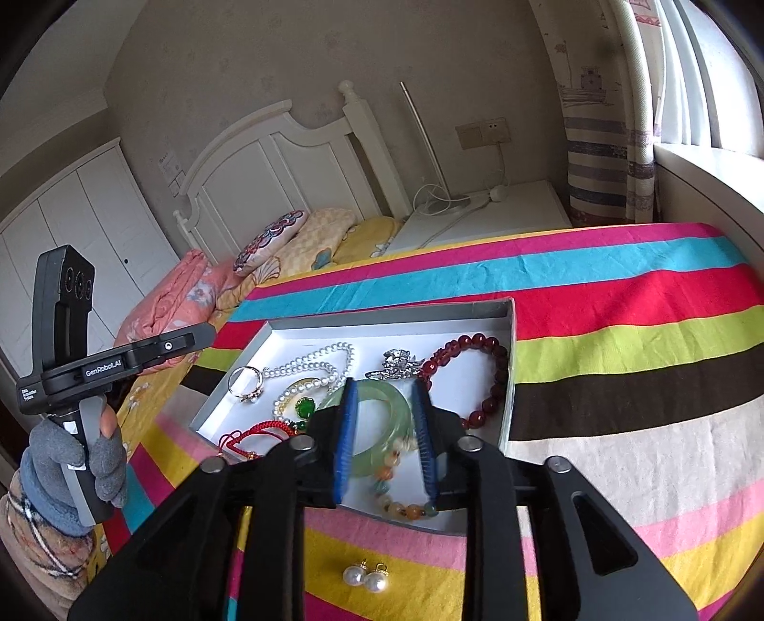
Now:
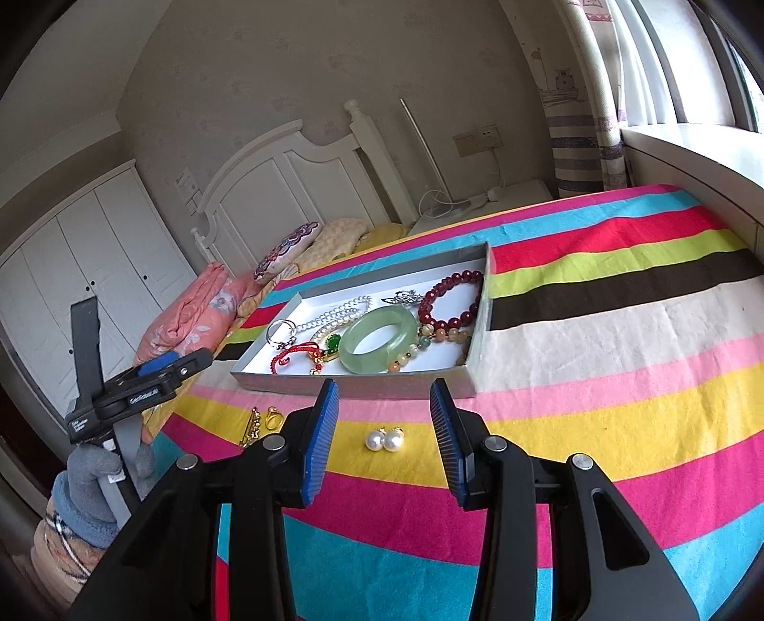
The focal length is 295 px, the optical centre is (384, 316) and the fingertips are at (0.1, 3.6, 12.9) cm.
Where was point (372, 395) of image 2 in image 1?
[350, 512]
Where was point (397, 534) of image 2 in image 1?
out of view
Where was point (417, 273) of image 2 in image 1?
[415, 323]
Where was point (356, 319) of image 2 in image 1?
[336, 385]
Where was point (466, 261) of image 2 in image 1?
[479, 318]
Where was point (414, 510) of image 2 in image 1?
out of view
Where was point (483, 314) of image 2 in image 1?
[505, 423]
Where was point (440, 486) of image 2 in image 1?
out of view
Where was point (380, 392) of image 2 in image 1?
[360, 509]
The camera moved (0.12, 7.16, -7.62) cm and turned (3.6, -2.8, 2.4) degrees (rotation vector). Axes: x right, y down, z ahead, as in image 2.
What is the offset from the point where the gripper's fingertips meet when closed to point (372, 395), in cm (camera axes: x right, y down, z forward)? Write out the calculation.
In image 1: (350, 512)
Lens distortion: too large to triangulate
Estimated depth ~ 22.4 cm
Right of the camera ~ -1.0 cm
Down from the camera ~ 6.2 cm
Offset = (right, down, depth) - fingertips = (-1.0, 6.2, 22.4) - (0.1, 3.6, 12.9) = (-1.1, 2.6, 9.5) cm
Is that point where the fingertips would close? no
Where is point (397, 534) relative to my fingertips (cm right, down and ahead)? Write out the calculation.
In image 1: out of view, so can't triangulate
Estimated depth ~ 13.0 cm
Right of the camera ~ 0.7 cm
Down from the camera ~ 12.1 cm
Offset = (right, down, depth) - fingertips = (0.7, 12.1, 13.0) - (0.1, 3.6, 12.9) = (0.6, 8.5, 0.1) cm
Is that point where the fingertips would close? no
